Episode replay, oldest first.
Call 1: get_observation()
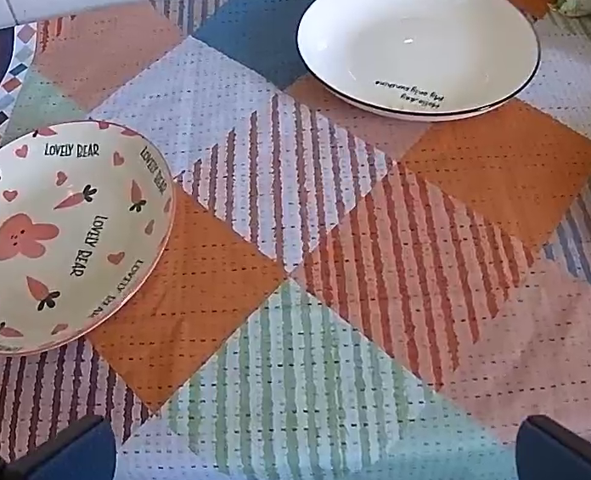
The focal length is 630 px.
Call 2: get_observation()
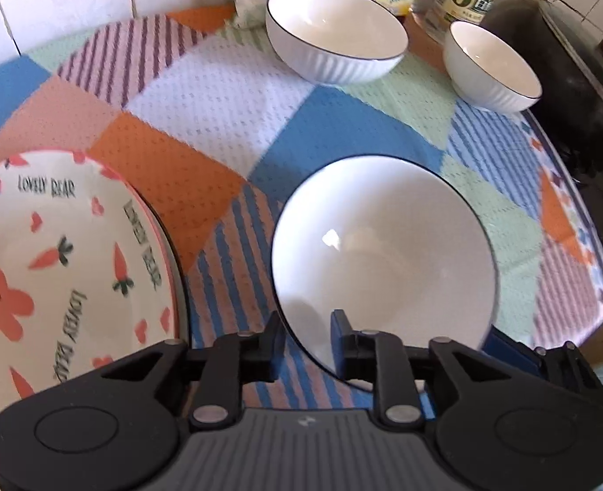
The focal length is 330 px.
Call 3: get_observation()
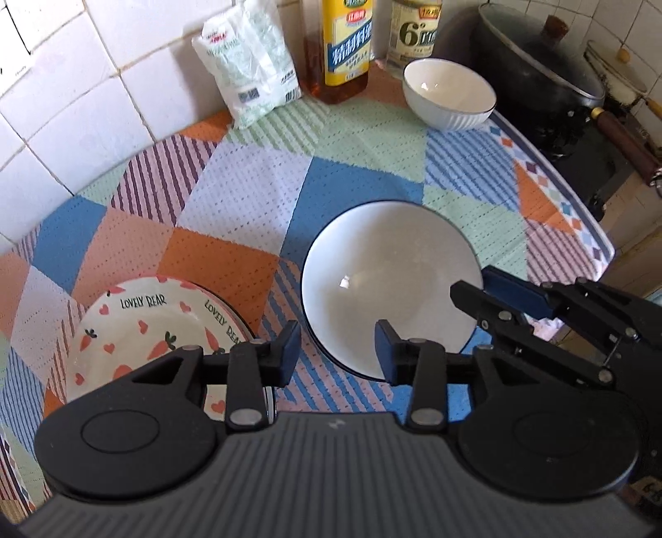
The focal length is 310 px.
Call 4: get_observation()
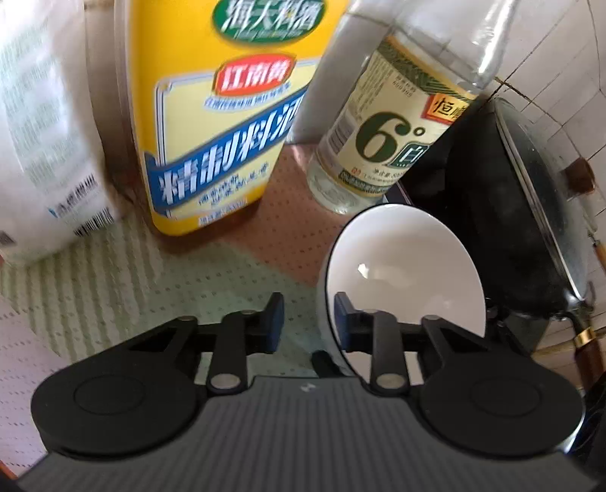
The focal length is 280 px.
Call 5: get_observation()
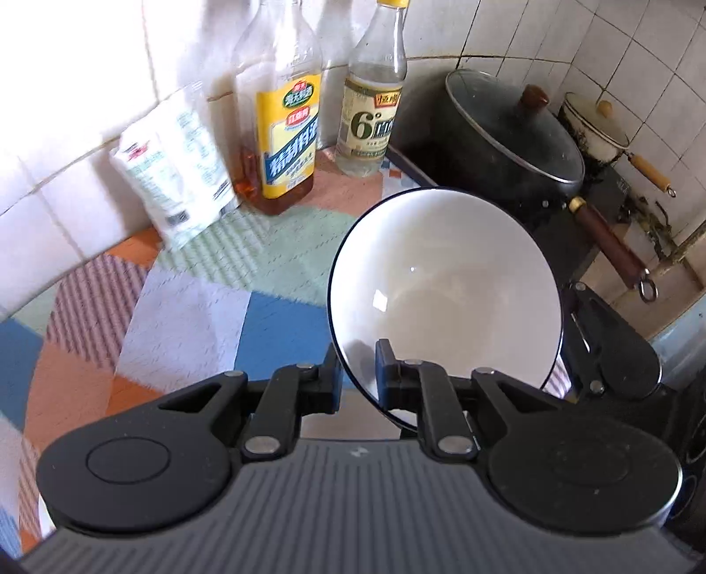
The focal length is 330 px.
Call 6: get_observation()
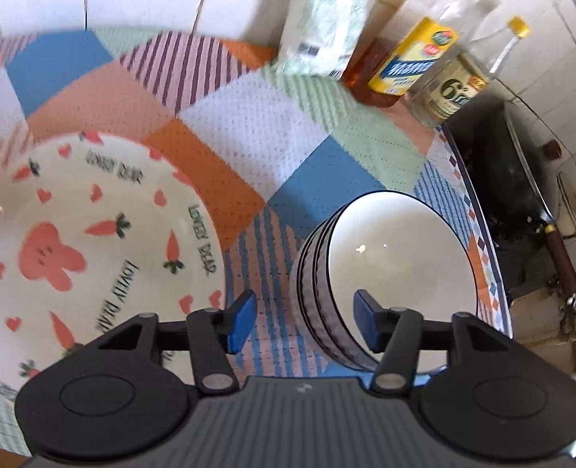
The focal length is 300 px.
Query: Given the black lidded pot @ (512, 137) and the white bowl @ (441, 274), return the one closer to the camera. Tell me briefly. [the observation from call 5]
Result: The white bowl, I think.
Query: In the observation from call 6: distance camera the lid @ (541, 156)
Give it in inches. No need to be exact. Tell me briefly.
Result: Approximately 15 inches.
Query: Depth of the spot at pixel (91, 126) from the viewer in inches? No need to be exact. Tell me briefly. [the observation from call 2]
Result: Roughly 8 inches from the viewpoint.
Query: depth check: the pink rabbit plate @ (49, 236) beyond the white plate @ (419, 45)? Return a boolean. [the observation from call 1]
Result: false
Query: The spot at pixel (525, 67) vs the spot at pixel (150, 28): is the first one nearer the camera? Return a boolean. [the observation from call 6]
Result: false
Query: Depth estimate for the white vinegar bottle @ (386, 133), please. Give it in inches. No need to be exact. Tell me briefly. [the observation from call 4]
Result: 6 inches or so.
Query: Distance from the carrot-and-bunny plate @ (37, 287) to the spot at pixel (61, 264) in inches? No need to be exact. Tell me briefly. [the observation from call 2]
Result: Somewhere around 1 inch.
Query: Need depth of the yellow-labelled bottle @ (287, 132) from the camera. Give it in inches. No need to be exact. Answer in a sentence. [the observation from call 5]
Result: The camera is 11 inches from the yellow-labelled bottle @ (287, 132).
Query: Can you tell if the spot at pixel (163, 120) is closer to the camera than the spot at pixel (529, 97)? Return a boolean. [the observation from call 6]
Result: true
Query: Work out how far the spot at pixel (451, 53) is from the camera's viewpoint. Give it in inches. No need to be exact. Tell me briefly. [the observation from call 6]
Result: Somewhere near 14 inches.
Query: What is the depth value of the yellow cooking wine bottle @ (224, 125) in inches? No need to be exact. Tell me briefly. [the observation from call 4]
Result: About 4 inches from the camera.
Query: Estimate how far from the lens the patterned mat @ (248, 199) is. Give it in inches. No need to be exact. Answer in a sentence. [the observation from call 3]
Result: It's 12 inches away.
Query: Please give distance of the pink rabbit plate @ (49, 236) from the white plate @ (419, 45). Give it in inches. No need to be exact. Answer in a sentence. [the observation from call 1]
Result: It's about 14 inches.
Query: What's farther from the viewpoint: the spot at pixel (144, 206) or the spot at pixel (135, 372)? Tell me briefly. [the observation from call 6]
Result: Looks like the spot at pixel (144, 206).
